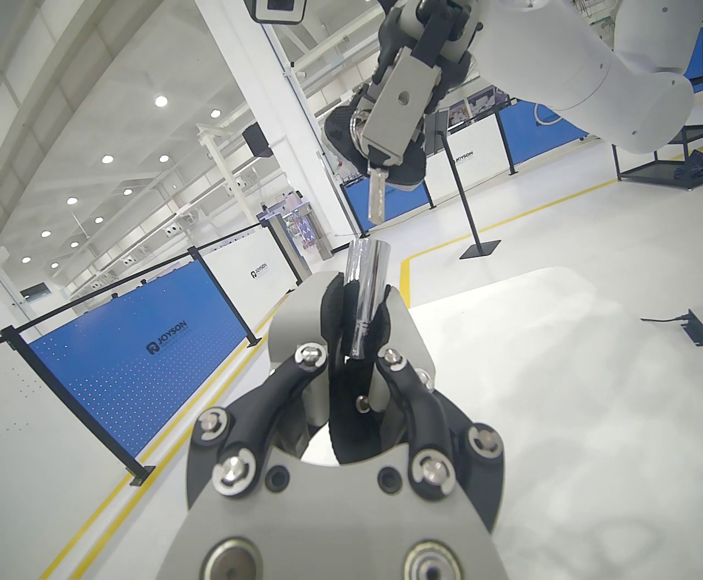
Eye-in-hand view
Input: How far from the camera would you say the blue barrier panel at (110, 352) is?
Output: approx. 1.70 meters
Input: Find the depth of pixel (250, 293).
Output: approx. 3.15 meters
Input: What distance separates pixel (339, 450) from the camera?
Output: approx. 0.11 meters
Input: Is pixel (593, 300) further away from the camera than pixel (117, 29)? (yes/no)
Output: no
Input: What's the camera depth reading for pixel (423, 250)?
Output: approx. 3.08 meters
